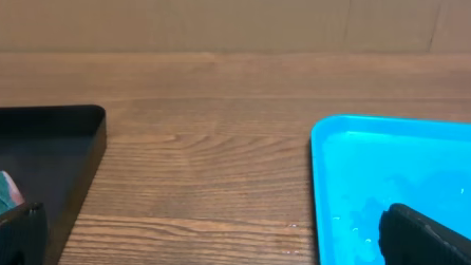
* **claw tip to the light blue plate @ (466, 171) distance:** 0.347 m
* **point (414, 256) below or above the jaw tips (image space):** below
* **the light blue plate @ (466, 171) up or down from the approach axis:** down
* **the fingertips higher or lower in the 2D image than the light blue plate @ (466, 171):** lower
